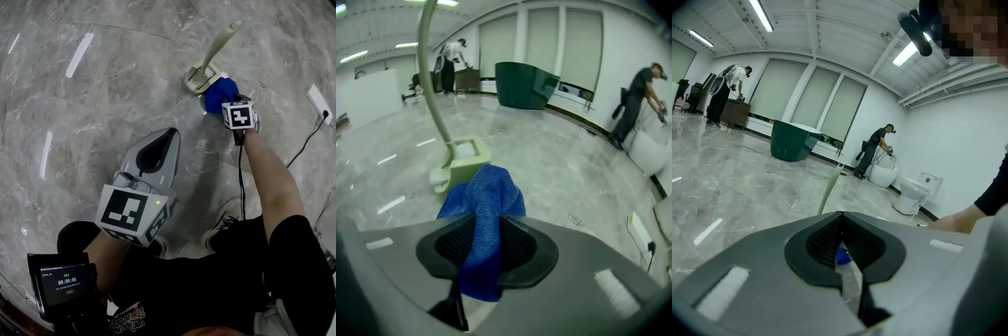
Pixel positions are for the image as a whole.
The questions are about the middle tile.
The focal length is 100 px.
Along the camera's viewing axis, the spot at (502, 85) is 0.97 m out.
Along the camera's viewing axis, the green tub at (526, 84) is 0.91 m out.
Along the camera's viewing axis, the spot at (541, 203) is 0.23 m out.
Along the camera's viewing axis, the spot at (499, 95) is 1.10 m out.
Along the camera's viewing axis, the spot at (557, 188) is 0.28 m out.
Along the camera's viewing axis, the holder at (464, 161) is 0.14 m out.
